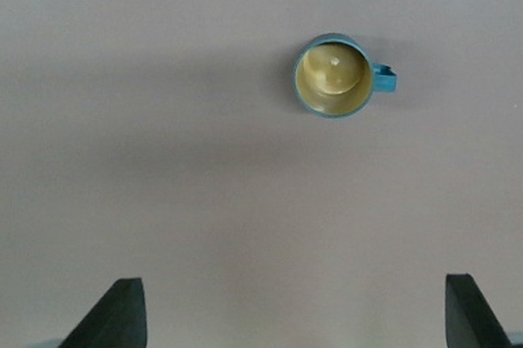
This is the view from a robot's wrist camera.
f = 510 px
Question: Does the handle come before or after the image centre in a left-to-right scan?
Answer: after

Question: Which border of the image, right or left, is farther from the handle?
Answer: left

